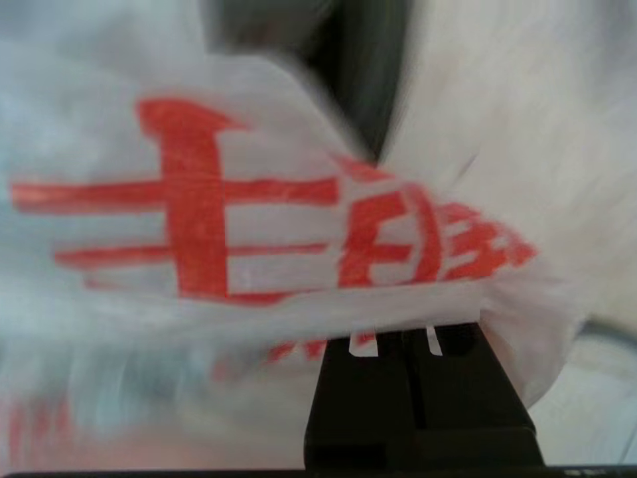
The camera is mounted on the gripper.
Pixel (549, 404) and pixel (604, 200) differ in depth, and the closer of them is pixel (604, 200).
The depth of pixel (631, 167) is 0.323m.
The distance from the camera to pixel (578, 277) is 0.355m.
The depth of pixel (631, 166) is 0.323m.
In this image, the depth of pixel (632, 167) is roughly 0.323m.
